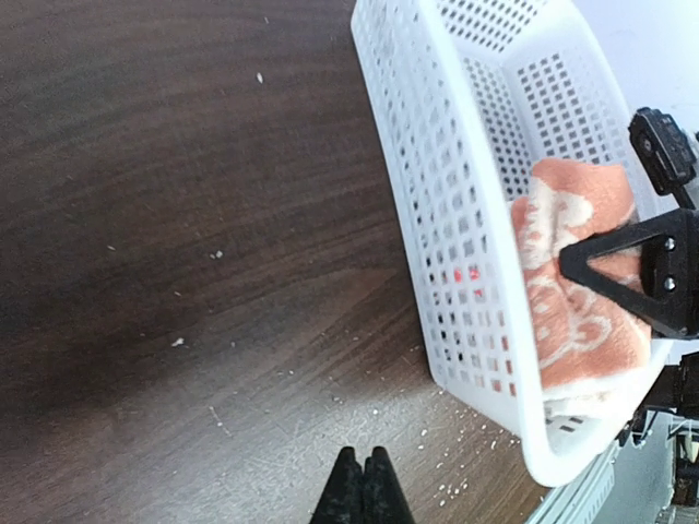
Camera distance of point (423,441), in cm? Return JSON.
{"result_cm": 22.0}
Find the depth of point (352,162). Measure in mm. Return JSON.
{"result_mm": 223}
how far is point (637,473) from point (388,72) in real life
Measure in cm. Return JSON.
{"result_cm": 65.0}
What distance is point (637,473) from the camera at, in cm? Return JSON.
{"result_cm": 41.1}
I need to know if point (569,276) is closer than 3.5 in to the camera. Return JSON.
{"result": false}
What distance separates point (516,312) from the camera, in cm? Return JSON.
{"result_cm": 12.6}
